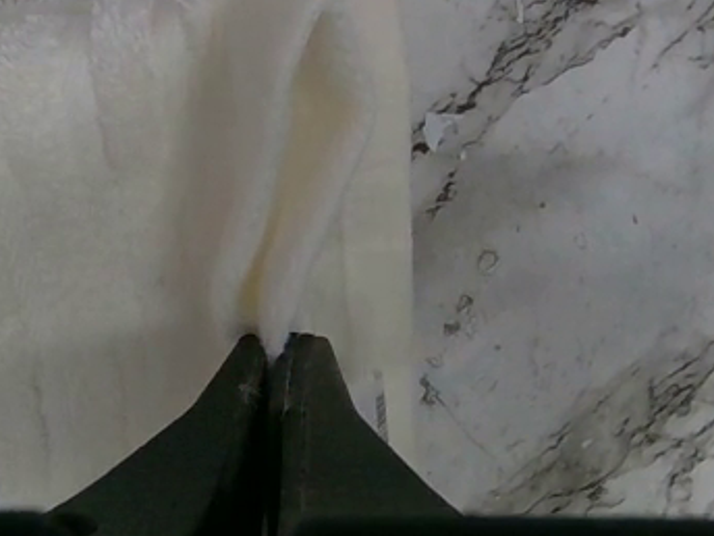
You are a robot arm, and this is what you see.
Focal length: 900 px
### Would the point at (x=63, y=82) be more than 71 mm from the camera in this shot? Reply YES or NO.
YES

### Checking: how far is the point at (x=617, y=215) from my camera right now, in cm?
Around 24 cm.

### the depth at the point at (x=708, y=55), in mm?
Roughly 239 mm.

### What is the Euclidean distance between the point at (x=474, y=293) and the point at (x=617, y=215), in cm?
Around 5 cm, point to point.

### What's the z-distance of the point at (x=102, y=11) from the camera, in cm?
It's about 17 cm away.

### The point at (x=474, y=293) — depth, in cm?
The depth is 23 cm.

